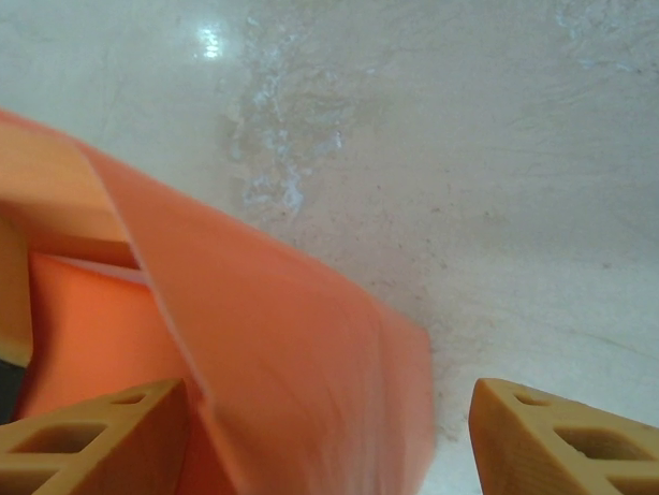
Question: What's the camera depth reading for the point at [374, 296]? I need it in cm. Return JSON.
Answer: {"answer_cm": 23.5}

Question: What is the distance between the point at [292, 59] and the point at [454, 258], measured point to point? I need it in cm. Return JSON.
Answer: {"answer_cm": 16.4}

Question: Depth estimate for the point at [77, 324], please. I need it in cm. Return JSON.
Answer: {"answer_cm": 10.6}

Question: Tell me how far it is between the point at [77, 324] and the point at [629, 374]. I need it in cm. Return JSON.
Answer: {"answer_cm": 22.5}

Question: whats closer to the camera the point at [454, 258] or the point at [30, 91]
Return JSON.
Answer: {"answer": "point at [454, 258]"}

Question: Compute the depth of the point at [351, 255] in camera coordinates. I need it in cm. Return JSON.
Answer: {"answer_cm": 24.4}

